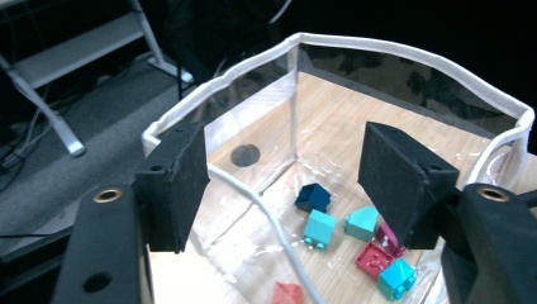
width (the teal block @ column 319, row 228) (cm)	3
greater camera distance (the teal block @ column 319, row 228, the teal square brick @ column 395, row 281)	teal block
